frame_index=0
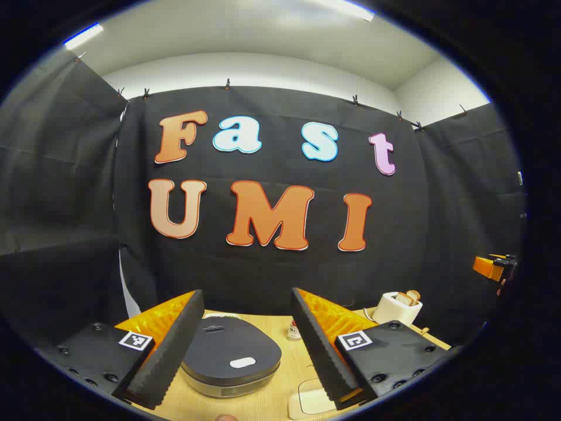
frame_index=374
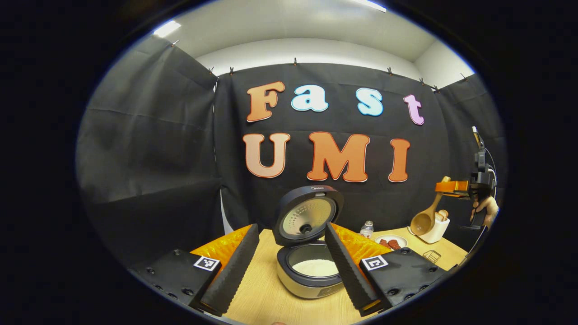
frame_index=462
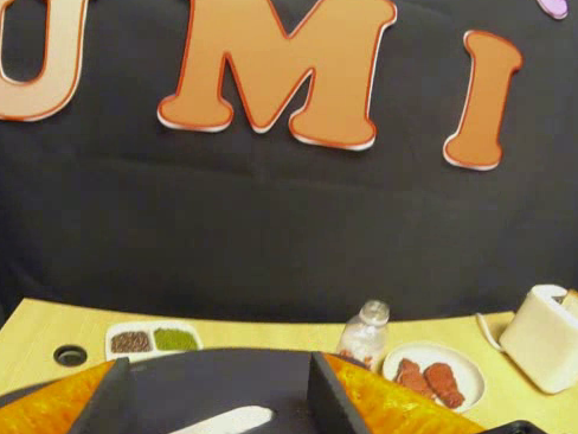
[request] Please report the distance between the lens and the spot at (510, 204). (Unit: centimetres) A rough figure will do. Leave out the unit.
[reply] 76
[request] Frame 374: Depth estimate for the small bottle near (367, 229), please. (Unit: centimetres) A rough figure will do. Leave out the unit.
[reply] 53
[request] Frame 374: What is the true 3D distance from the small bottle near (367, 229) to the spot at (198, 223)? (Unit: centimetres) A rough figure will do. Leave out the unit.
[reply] 92
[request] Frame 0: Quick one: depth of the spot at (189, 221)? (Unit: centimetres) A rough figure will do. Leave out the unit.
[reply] 75
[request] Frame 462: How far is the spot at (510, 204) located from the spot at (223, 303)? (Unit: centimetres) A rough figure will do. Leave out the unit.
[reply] 67
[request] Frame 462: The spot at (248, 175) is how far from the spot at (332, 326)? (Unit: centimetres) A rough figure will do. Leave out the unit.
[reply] 37
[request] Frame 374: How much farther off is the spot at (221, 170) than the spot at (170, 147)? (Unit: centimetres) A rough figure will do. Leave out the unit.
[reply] 38
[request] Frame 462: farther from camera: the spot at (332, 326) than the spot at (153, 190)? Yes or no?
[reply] Yes.
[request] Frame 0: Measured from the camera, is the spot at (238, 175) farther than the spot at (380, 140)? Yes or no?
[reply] No.
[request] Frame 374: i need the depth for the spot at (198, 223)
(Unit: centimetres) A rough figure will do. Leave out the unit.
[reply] 68
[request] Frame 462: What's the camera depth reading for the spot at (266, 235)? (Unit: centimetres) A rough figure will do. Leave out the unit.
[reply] 67
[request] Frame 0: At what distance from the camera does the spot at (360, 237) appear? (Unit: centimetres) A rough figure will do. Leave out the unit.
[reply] 87
